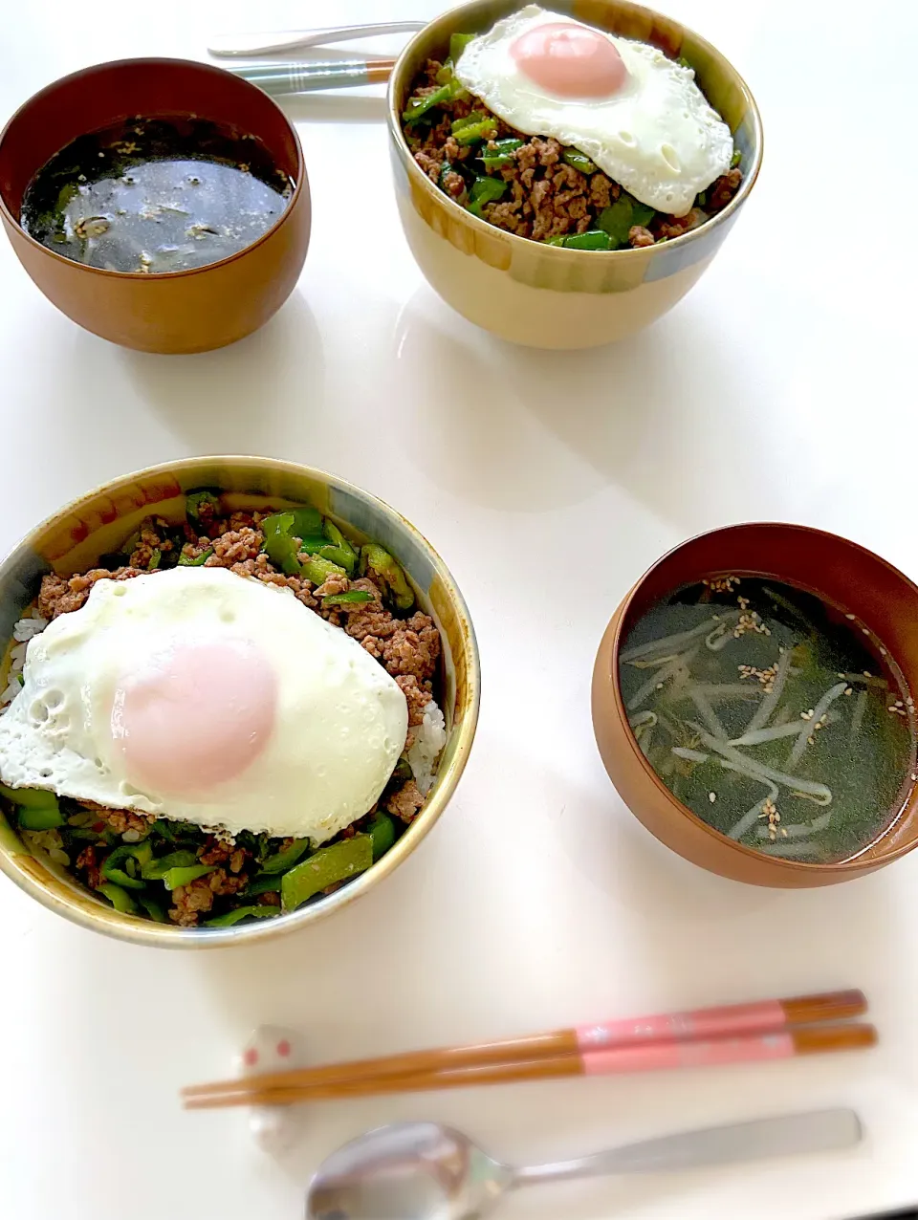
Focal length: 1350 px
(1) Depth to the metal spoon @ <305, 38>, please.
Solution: Approximately 61.6 cm
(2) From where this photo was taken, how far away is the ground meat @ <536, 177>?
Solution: Approximately 49.8 cm
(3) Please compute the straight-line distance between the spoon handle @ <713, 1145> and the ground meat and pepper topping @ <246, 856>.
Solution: Approximately 16.7 cm
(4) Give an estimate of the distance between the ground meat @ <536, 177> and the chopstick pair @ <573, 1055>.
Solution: Approximately 30.8 cm
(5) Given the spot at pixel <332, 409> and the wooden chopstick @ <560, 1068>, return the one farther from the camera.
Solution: The spot at pixel <332, 409>
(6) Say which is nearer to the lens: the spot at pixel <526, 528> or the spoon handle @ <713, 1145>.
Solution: The spoon handle @ <713, 1145>
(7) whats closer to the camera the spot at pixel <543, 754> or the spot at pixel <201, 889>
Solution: The spot at pixel <201, 889>
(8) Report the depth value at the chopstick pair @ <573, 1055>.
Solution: Approximately 41.6 cm
